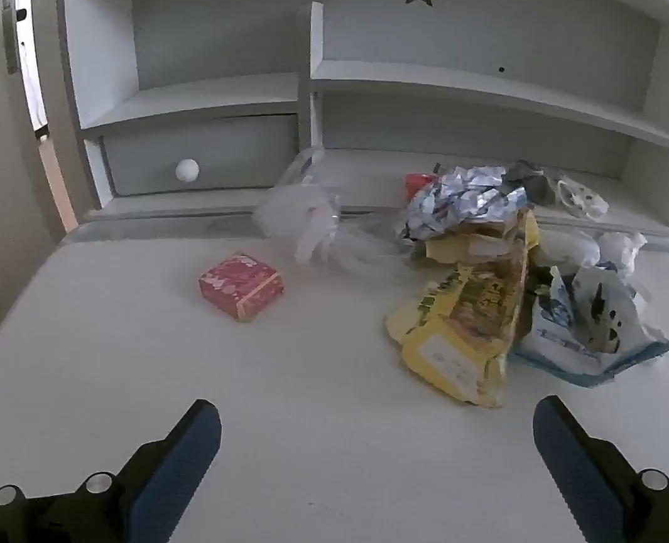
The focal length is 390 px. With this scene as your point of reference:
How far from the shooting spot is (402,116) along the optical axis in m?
0.497

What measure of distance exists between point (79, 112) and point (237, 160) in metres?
0.207

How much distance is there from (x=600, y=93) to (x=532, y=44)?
5.38 inches

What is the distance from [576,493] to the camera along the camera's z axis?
0.220ft

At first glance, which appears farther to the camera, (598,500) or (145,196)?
(145,196)

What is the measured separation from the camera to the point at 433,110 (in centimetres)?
48.8

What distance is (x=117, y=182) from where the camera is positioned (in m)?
0.414

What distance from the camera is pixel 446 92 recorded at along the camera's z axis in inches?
13.13

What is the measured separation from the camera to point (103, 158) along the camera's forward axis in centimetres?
39.3

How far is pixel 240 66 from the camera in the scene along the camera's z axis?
45.3cm

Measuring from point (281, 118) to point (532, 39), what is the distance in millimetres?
360

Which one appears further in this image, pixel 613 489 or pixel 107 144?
pixel 107 144

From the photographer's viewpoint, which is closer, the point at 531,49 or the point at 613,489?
the point at 613,489

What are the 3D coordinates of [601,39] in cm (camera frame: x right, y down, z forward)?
(37.2, -35.0, 39.1)

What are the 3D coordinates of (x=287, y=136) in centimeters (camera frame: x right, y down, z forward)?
(-4.9, -13.7, 37.8)

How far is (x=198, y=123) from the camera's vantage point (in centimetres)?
36.6

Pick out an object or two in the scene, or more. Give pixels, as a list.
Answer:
- yellow snack bag [460, 326]
- white table [309, 514]

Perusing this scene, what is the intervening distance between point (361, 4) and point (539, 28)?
242 mm
